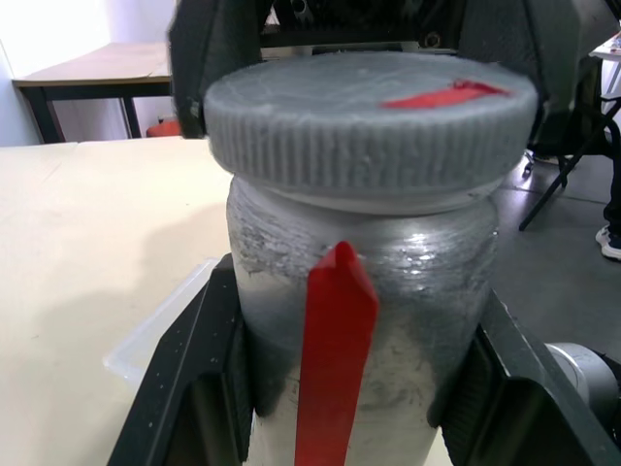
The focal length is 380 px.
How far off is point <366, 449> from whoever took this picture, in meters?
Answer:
0.067 meters
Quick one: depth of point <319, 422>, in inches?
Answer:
2.5 inches
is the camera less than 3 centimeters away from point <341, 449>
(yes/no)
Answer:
No
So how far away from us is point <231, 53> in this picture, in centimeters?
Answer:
6.9 centimeters
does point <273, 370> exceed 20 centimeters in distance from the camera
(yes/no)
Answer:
No
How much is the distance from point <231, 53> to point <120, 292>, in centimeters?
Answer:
29.5 centimeters
